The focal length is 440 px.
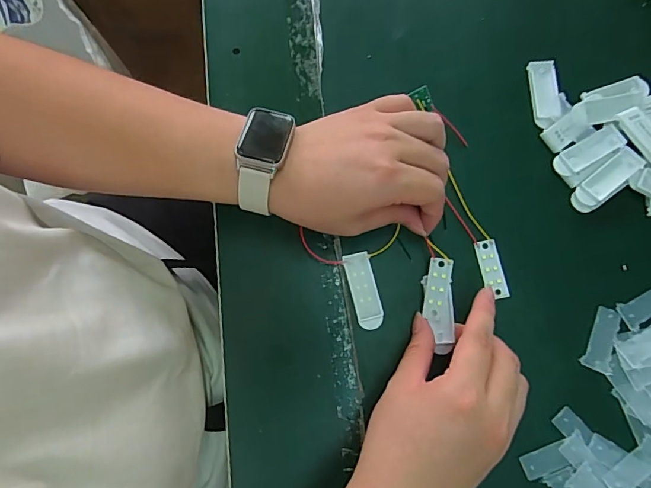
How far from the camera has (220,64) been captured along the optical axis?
14.88 inches

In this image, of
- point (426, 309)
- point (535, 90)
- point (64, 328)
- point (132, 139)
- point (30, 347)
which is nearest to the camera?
point (30, 347)

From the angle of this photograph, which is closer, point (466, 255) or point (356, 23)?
point (466, 255)

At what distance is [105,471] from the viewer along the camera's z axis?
0.243 meters

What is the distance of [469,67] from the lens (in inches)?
14.77

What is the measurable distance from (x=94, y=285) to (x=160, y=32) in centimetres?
60.4

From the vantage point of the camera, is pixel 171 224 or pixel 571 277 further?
pixel 171 224

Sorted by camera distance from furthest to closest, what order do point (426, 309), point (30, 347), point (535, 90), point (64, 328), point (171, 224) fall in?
point (171, 224)
point (535, 90)
point (426, 309)
point (64, 328)
point (30, 347)

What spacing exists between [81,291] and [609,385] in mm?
369

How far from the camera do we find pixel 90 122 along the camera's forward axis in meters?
0.271

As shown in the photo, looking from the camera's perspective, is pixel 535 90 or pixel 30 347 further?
pixel 535 90

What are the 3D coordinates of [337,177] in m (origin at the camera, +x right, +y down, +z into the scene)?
(0.007, -0.042, 0.272)

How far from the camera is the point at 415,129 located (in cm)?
28.7

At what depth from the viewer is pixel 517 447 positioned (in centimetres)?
31.8

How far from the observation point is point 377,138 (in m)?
0.273

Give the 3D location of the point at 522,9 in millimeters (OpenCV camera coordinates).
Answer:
(172, -204, 380)

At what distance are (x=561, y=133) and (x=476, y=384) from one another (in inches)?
8.83

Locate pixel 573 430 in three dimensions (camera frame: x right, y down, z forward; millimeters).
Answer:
(178, 134, 313)

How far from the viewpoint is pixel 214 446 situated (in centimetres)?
36.5

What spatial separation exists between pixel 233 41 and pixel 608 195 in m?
0.333

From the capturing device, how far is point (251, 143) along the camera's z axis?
280 millimetres

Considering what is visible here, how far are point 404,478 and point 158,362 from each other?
167 mm

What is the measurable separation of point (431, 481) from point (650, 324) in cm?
21.4
